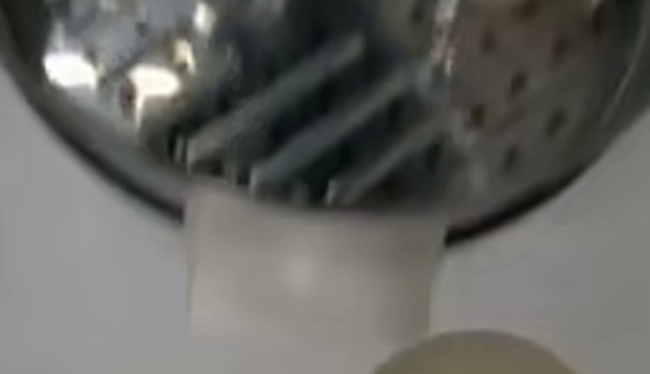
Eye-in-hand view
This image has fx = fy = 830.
What distance is the spot at pixel [221, 211] from the camera at (m)? Reply in plain English. About 0.288 m from the camera.
Farther one, the spot at pixel [567, 327] or the spot at pixel [183, 140]? Reply in plain English. It's the spot at pixel [567, 327].
I'd like the distance from the camera to the spot at pixel [337, 279]. Report lengths in m. Reply in plain English. Roughly 0.288 m from the viewpoint.
The spot at pixel [319, 59] is it farther from camera than the spot at pixel [135, 271]? Return a boolean. false
How much distance lies between the spot at pixel [183, 140] and the spot at pixel [567, 327], point to point (m)? Reply in plain English. Close to 0.259 m.
how far the spot at pixel [221, 211] from the spot at pixel [319, 59]
Report lengths in m. Reply in plain English. ~0.101 m
Give me the range from the camera to the spot at pixel [259, 66]. Report lengths in m. Reply in plain English. 0.358 m.
